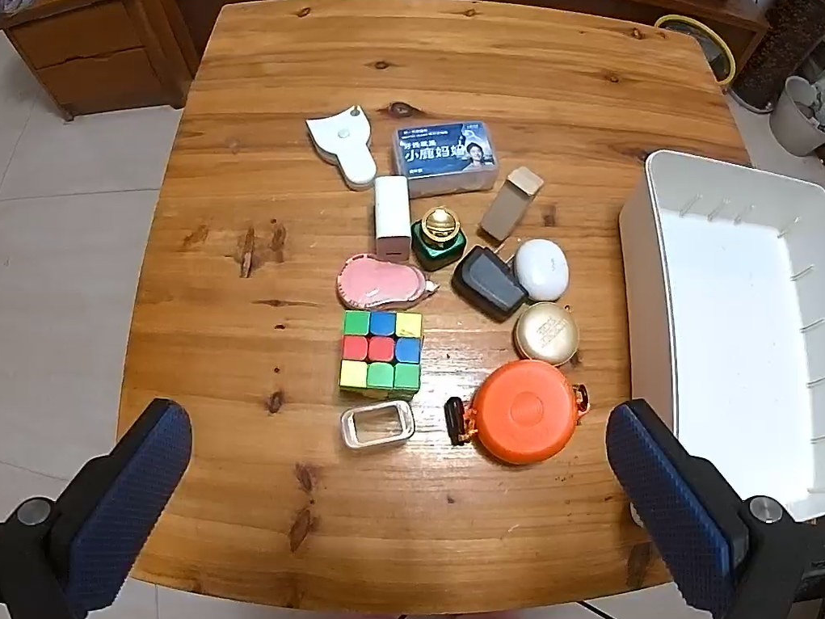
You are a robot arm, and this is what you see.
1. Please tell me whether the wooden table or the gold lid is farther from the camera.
wooden table
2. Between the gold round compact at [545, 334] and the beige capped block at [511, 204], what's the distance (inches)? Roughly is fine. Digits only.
4
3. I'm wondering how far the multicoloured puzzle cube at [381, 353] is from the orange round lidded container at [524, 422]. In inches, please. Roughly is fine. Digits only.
4
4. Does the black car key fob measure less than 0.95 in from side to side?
no
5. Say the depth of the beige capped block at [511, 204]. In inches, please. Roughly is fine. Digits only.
15
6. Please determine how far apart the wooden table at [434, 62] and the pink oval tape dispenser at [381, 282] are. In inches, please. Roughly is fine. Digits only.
11
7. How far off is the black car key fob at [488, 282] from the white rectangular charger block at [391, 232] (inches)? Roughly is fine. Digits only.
3
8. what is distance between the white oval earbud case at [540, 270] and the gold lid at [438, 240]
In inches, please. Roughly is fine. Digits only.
3
